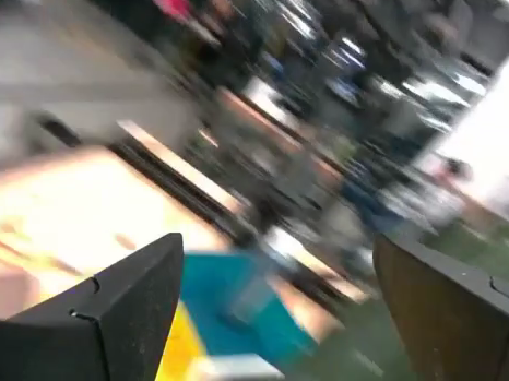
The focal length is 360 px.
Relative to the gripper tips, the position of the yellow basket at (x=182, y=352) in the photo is lower.
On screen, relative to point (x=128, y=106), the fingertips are lower.
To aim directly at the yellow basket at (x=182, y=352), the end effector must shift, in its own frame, down.
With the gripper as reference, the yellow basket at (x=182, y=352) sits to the left.
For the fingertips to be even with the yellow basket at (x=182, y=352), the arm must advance 22 cm.
